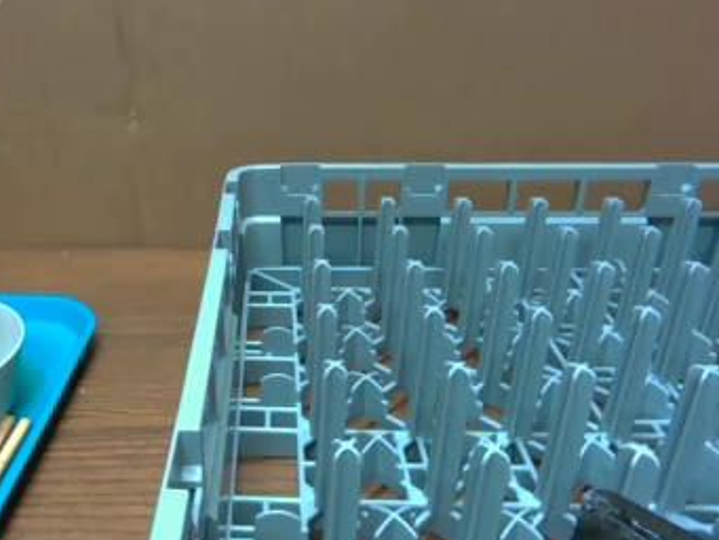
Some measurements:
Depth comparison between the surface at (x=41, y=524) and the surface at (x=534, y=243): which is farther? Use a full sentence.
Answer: Between the surface at (x=41, y=524) and the surface at (x=534, y=243), the object deeper in the scene is the surface at (x=534, y=243).
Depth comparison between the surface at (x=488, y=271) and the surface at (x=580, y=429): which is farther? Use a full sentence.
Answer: Between the surface at (x=488, y=271) and the surface at (x=580, y=429), the object deeper in the scene is the surface at (x=488, y=271).
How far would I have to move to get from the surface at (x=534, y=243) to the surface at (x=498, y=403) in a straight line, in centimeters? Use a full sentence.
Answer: A string stretched from the surface at (x=534, y=243) to the surface at (x=498, y=403) would measure 12.8 centimeters.
